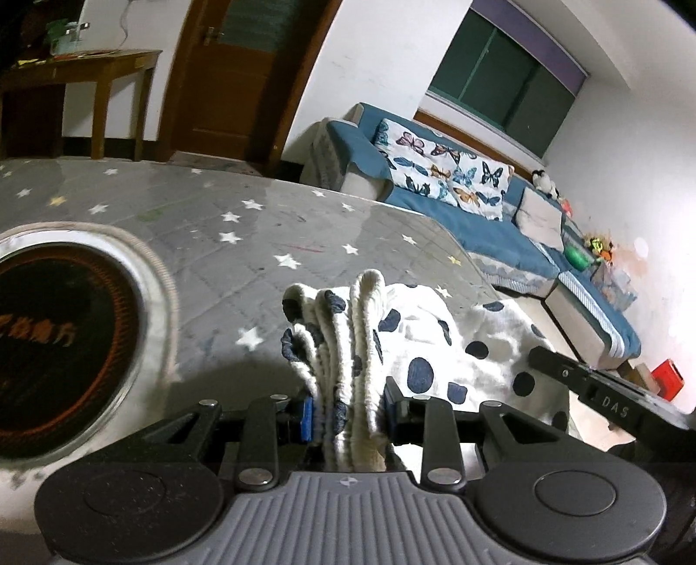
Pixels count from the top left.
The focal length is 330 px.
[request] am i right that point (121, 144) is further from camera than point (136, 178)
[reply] Yes
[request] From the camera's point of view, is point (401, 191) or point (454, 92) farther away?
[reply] Point (454, 92)
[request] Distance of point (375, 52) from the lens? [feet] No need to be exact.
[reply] 5 feet
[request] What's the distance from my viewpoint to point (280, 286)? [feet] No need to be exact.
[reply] 1 foot
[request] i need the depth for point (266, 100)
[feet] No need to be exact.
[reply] 6 feet
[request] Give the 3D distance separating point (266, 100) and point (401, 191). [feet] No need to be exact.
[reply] 4 feet
